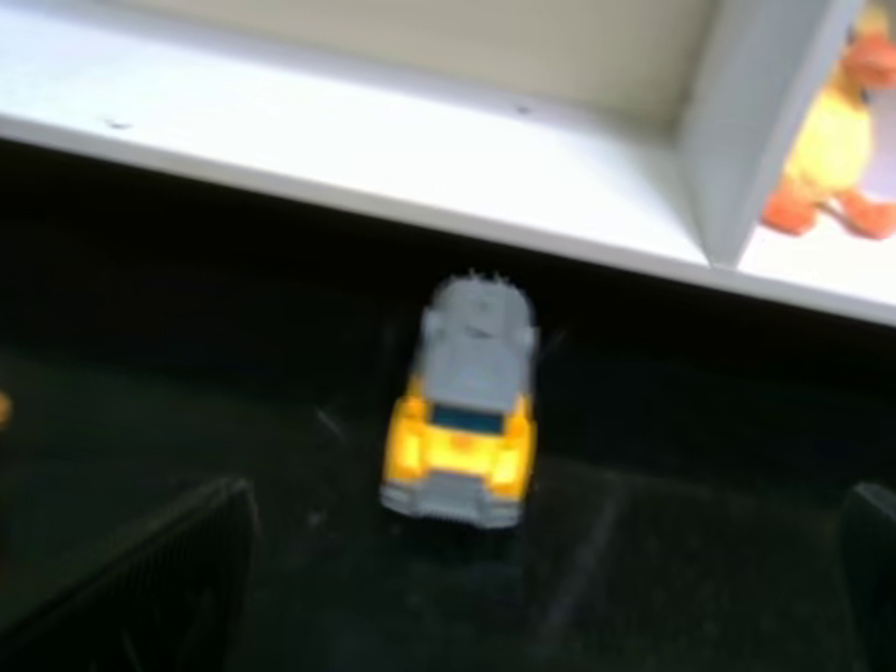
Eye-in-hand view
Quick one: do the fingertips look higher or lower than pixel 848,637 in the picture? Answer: higher
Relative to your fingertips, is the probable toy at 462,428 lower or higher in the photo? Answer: higher
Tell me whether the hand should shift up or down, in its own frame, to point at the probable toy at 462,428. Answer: down
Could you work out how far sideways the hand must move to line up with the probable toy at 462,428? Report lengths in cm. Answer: left by 2.8 centimeters
